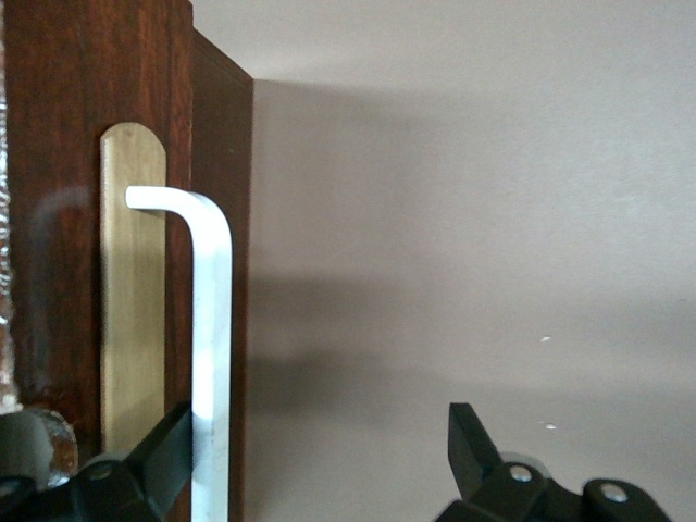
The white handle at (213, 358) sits 13.4 cm from the camera.
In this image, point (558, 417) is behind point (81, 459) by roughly 12.8 cm.
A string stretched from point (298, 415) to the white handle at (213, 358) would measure 17.9 cm.
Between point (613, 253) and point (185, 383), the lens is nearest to point (185, 383).
